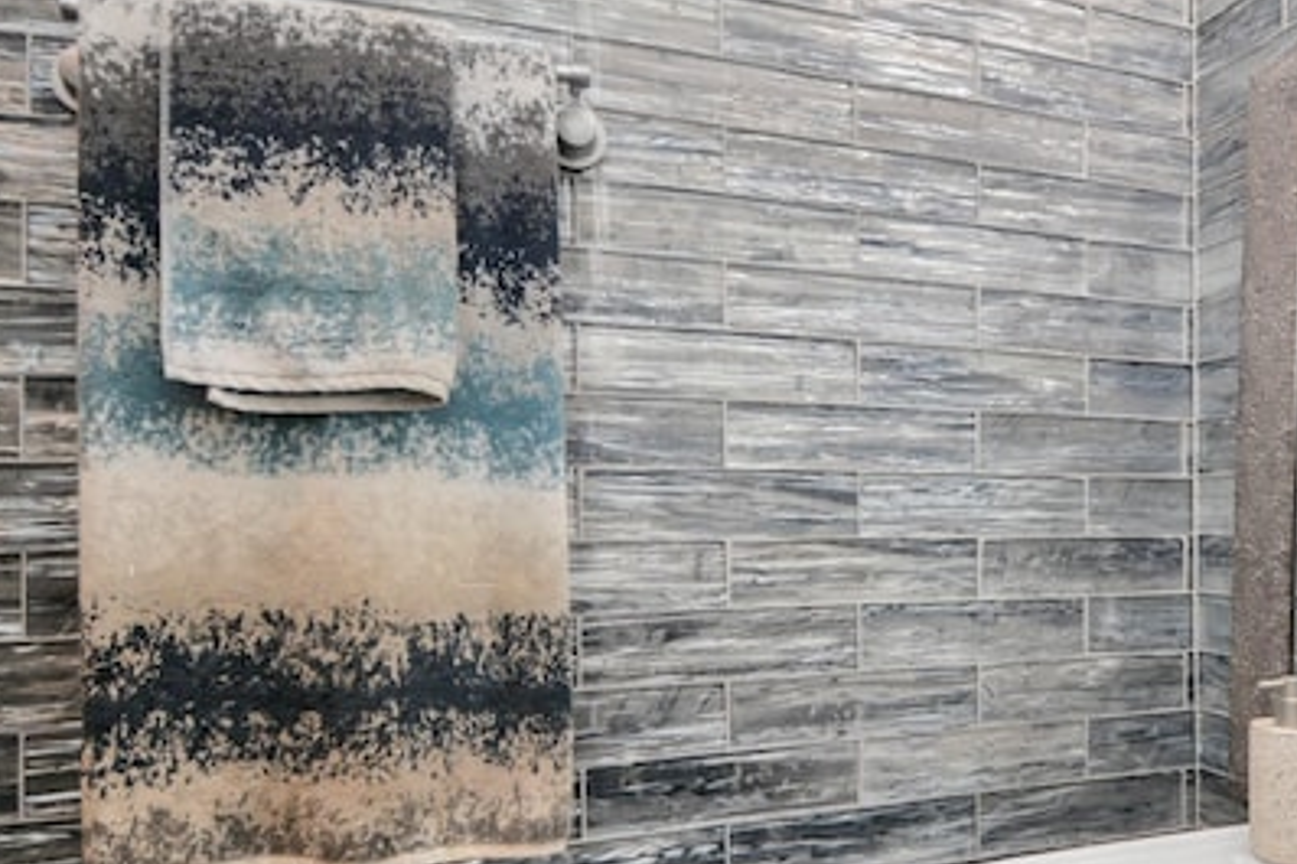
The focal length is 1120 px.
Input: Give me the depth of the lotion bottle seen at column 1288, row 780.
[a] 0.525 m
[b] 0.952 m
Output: b
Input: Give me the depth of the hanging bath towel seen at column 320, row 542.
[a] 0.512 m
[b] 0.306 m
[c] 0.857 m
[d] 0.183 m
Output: c
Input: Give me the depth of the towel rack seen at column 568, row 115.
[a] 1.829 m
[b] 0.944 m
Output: b
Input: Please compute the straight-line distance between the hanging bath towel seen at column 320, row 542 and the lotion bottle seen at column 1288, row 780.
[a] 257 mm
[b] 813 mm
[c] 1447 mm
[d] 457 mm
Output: b
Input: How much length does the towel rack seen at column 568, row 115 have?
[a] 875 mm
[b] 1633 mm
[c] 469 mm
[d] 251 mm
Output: c
